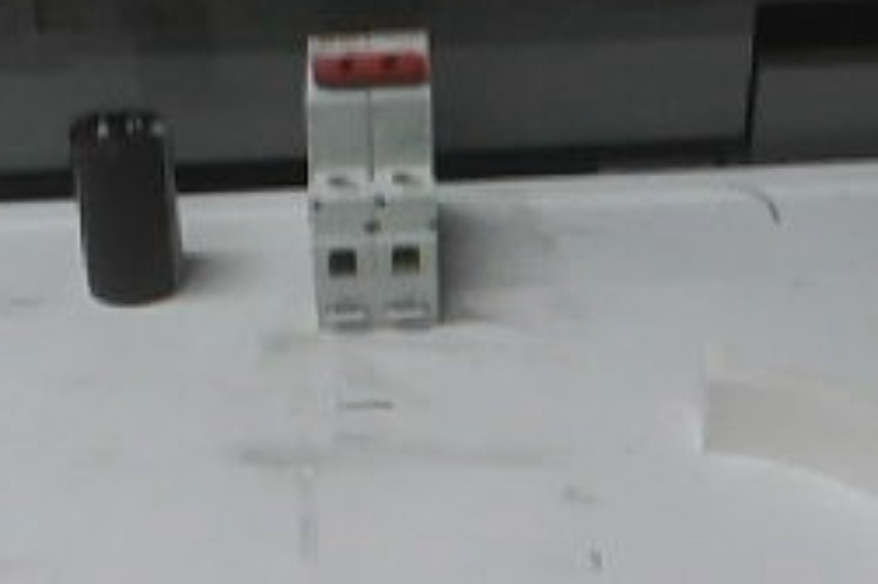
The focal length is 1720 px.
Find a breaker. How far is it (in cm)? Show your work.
Pixel: (369, 103)
Edges: (365, 37), (380, 323)
Size in pixels = sqrt((380 - 365)^2 + (323 - 37)^2) = 286 px
True size: about 8.0 cm
Depth = focal length * true size / size in pixels = 1720 * 8.0 / 286 = 48.1 cm
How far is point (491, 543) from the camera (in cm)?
40.8
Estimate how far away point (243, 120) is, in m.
0.571
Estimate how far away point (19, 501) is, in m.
0.435
